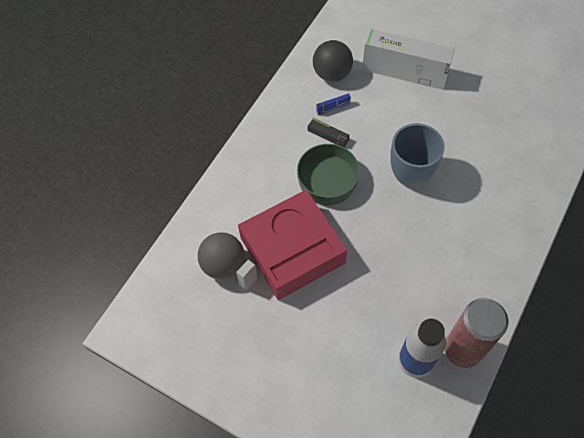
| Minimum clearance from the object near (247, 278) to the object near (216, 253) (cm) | 0.6 |
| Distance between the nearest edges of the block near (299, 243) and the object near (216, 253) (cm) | 0.8 |
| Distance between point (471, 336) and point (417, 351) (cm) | 6.7 |
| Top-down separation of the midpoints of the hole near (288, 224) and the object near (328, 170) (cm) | 11.4 |
